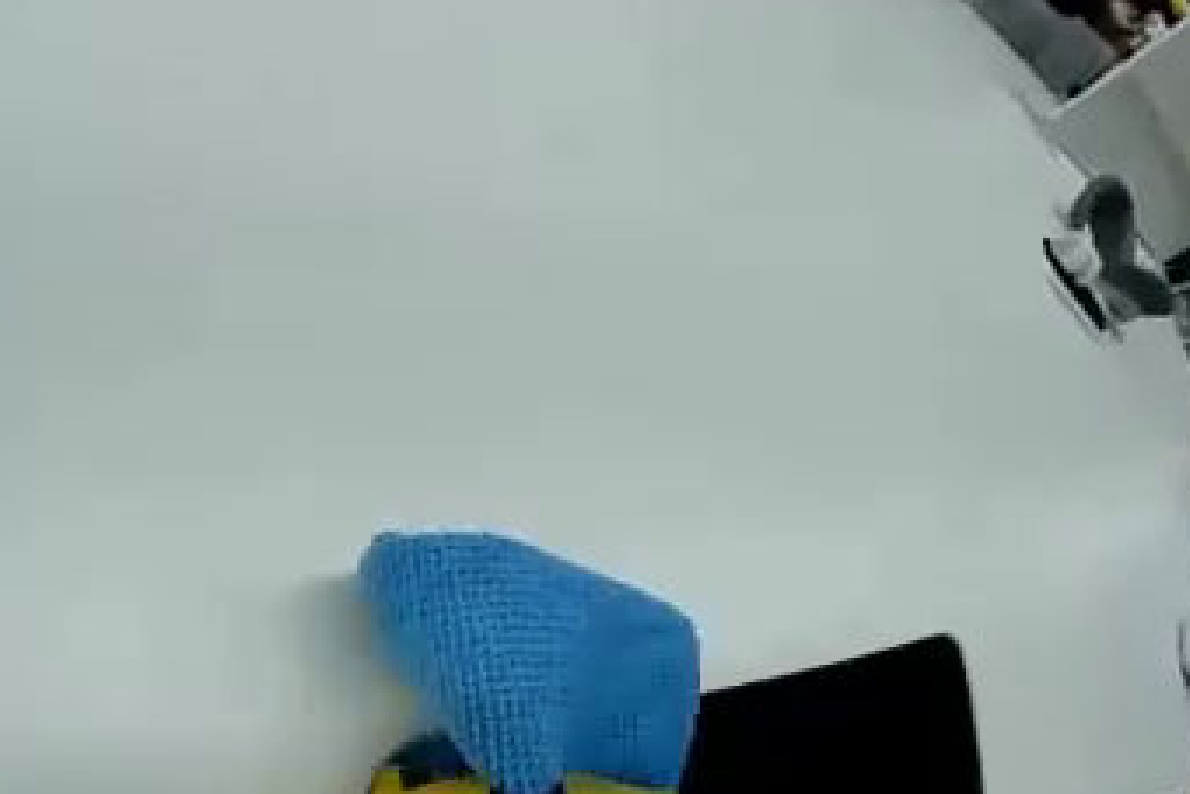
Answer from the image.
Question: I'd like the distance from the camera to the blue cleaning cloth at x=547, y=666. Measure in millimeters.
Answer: About 120mm from the camera.

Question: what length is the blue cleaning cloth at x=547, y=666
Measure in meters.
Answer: I make the blue cleaning cloth at x=547, y=666 about 0.063m.

